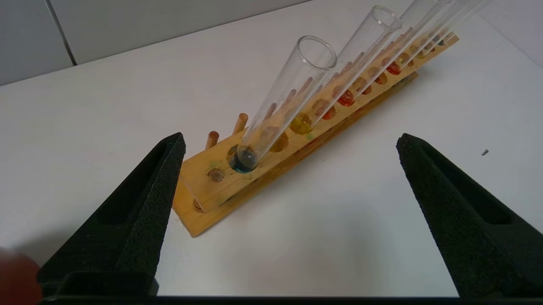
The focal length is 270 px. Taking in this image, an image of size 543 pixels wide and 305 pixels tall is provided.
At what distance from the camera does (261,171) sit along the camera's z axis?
19.5 centimetres

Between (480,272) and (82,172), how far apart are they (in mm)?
279

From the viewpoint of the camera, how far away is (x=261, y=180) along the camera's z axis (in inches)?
10.77

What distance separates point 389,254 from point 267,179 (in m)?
0.152

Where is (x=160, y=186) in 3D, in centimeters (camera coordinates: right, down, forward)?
(-3.7, 1.2, 9.4)

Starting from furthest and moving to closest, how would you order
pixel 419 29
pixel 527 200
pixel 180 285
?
pixel 527 200 > pixel 180 285 > pixel 419 29

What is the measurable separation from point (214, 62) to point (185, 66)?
0.038m

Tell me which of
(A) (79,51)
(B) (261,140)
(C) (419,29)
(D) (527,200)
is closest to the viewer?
(B) (261,140)

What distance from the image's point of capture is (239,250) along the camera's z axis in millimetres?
248

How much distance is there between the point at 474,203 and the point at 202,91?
28.8cm

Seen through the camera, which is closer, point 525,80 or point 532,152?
point 532,152

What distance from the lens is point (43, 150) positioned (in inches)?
9.45

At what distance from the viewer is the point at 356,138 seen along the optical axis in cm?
35.5

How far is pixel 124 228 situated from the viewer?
2.85 inches

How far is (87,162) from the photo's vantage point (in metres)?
0.246

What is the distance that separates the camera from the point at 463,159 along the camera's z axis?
39.3 centimetres

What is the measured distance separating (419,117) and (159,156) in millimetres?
412

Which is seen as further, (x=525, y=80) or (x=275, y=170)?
(x=525, y=80)

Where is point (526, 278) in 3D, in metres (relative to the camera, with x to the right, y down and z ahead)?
(0.059, 0.029, 0.062)

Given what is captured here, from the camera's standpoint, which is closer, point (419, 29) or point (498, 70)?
point (419, 29)

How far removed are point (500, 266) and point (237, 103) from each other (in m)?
0.288

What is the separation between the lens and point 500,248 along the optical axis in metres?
0.067

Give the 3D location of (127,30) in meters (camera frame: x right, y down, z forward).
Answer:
(-0.153, -0.129, 0.292)
